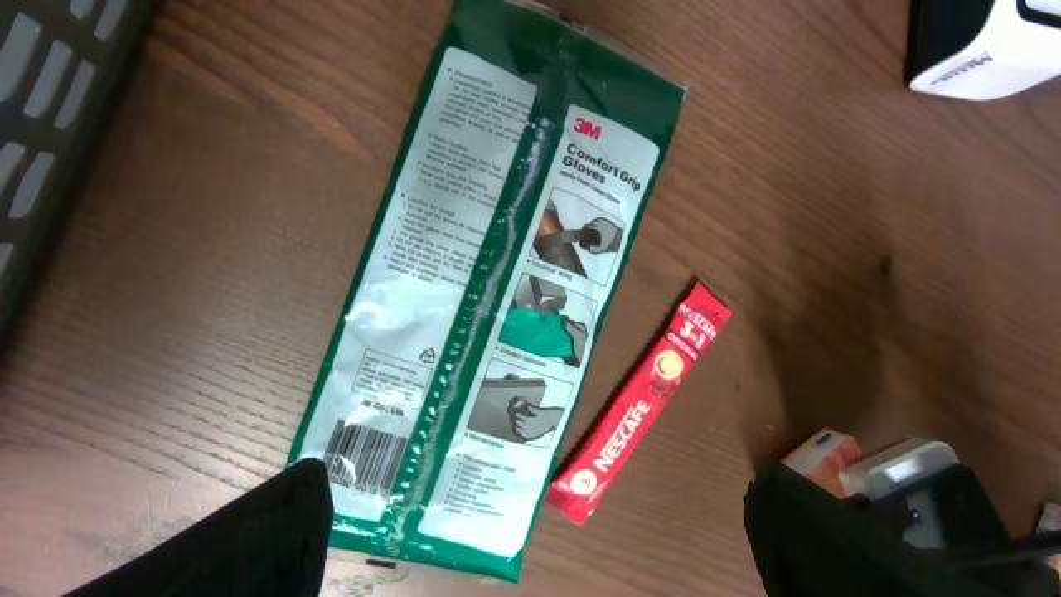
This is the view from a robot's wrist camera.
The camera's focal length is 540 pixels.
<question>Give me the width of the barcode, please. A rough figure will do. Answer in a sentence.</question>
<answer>From the image, the width of the barcode is estimated at 35 millimeters.</answer>
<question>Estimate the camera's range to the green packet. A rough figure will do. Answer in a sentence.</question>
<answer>The green packet lies at roughly 283 millimeters from the camera.</answer>
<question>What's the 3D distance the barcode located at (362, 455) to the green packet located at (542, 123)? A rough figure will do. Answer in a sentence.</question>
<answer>Between the barcode located at (362, 455) and the green packet located at (542, 123), the distance is 193 millimeters.</answer>
